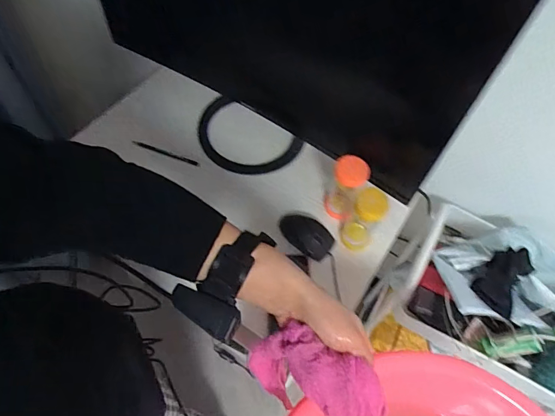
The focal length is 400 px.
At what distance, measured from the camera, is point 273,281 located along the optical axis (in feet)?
1.26

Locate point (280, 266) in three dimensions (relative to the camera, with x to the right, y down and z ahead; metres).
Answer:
(0.003, 0.056, 0.388)

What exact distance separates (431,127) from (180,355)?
1013 millimetres

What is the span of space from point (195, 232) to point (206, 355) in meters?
1.02

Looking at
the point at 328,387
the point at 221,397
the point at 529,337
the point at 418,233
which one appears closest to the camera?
the point at 328,387

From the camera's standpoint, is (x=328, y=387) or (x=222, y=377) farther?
(x=222, y=377)

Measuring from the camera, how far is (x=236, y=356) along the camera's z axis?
1.30 meters

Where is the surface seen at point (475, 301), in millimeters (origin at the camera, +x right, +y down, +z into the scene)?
(338, 160, 689)

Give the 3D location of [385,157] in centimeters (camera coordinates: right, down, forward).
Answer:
(21.4, -10.0, 80.5)

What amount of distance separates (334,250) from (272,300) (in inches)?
15.04

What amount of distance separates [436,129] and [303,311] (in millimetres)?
509

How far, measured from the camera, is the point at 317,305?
381 millimetres

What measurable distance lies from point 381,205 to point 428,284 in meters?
0.26

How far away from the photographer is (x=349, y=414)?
1.152 ft

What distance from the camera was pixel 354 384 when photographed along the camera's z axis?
349 millimetres

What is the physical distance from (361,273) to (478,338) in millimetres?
264

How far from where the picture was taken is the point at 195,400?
126.2 centimetres

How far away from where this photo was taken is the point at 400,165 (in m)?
0.80

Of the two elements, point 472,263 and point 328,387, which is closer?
point 328,387

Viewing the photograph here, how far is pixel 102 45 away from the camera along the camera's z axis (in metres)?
0.88

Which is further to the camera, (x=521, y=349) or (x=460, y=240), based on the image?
(x=460, y=240)

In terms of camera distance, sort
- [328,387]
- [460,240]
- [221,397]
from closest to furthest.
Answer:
[328,387] < [460,240] < [221,397]

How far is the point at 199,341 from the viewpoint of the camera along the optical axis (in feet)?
4.26
